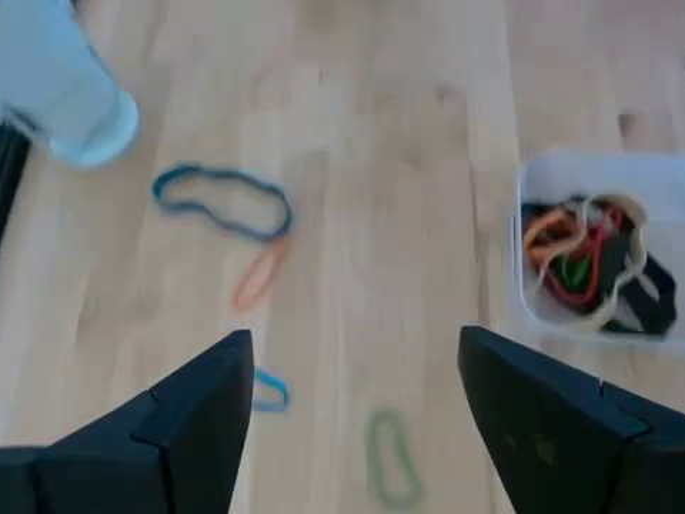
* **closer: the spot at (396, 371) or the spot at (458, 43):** The spot at (396, 371).
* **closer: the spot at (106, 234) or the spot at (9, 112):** The spot at (9, 112).
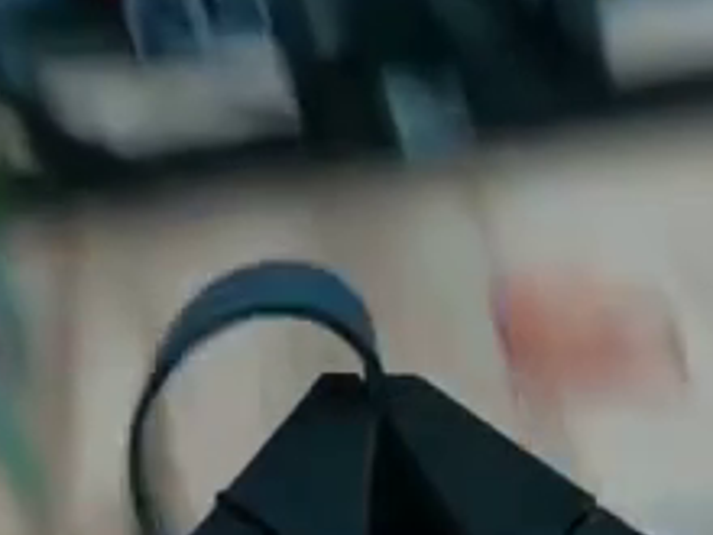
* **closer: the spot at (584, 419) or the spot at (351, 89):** The spot at (584, 419).
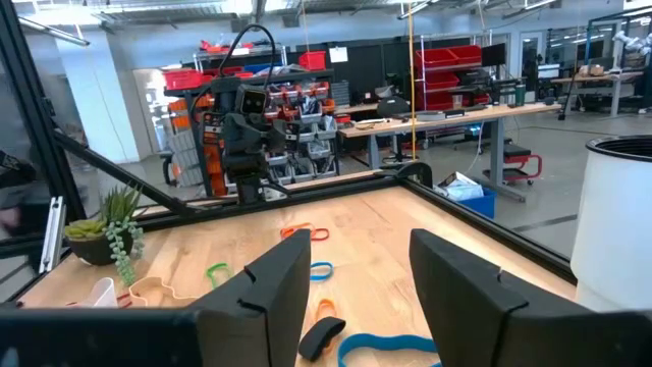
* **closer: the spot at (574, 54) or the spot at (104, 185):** The spot at (104, 185).
